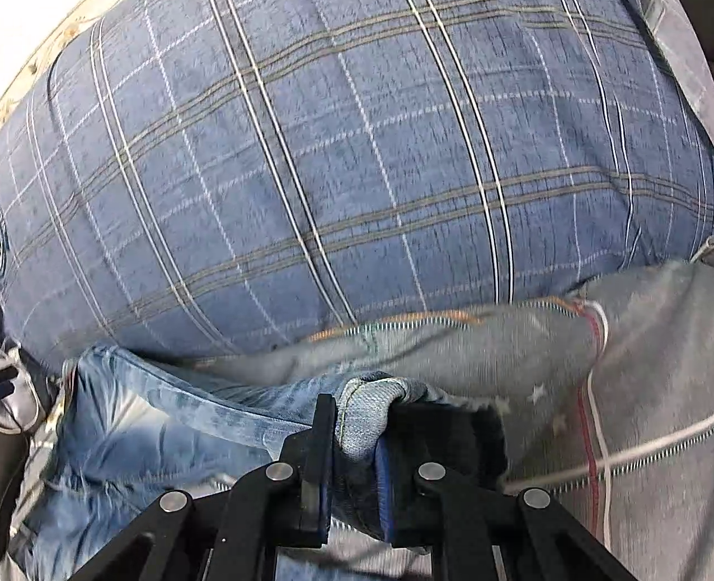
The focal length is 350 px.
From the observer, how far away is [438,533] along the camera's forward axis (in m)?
0.059

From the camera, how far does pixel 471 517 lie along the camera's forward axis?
0.058m

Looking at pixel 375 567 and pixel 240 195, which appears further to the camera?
pixel 240 195

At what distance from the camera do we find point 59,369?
0.456 metres

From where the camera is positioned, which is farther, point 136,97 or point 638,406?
point 136,97

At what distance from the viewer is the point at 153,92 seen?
255 mm

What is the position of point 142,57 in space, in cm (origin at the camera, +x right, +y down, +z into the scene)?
(-21.3, -24.2, 23.9)

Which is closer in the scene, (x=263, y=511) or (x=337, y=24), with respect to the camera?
(x=263, y=511)

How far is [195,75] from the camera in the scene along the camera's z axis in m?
0.249

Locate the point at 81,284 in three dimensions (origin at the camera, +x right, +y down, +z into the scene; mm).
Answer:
(-371, -15, 357)

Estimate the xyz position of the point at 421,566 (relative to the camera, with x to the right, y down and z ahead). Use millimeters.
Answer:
(42, 170, 161)

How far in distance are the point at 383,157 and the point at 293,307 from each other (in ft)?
0.569

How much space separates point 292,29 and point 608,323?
360 millimetres

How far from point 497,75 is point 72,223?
49.0 cm

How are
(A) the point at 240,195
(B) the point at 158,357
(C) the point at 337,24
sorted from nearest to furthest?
1. (C) the point at 337,24
2. (A) the point at 240,195
3. (B) the point at 158,357

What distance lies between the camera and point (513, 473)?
18.5 cm

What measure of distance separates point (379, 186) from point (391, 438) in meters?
0.230

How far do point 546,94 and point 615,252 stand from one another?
0.172 metres

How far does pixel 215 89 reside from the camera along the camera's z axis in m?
0.255

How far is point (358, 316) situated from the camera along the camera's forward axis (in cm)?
34.5

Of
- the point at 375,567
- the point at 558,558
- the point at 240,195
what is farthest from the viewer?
the point at 240,195

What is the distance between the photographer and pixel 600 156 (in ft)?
0.799

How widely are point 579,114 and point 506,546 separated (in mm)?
324
